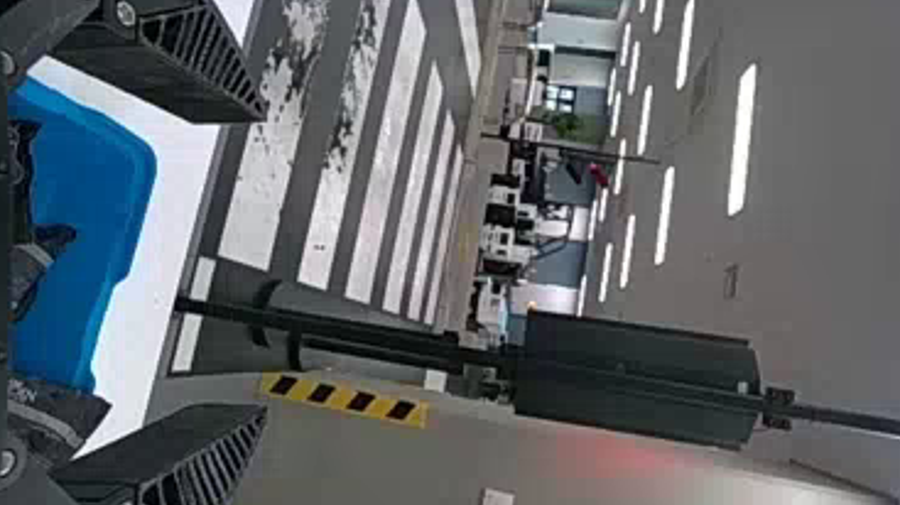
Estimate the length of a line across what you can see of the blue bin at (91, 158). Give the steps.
Physical size: about 23.0 cm
Opposite edges: (83, 106), (85, 390)
Size in the image = sqrt((85 - 83)^2 + (390 - 106)^2) = 284 px
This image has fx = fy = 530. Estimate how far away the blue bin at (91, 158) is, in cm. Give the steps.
Depth = focal length * physical size / size in the image = 530 * 23.0 / 284 = 42.9 cm
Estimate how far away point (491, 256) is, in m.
9.98
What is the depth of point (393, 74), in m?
3.67
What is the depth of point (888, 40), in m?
2.68
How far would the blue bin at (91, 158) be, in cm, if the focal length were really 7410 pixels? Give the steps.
Depth = focal length * physical size / size in the image = 7410 * 23.0 / 284 = 600.1 cm
